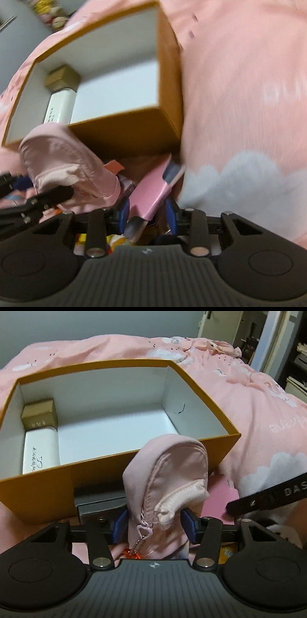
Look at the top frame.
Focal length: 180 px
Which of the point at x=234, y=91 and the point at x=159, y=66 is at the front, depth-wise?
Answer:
The point at x=234, y=91, I think.
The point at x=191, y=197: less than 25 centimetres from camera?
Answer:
yes
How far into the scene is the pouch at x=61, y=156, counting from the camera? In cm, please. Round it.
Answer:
It's roughly 15 centimetres from the lens.
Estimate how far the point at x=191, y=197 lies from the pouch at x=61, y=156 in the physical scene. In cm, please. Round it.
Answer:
Roughly 13 centimetres in a straight line.
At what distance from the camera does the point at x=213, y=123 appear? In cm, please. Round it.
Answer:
It's roughly 14 centimetres from the lens.
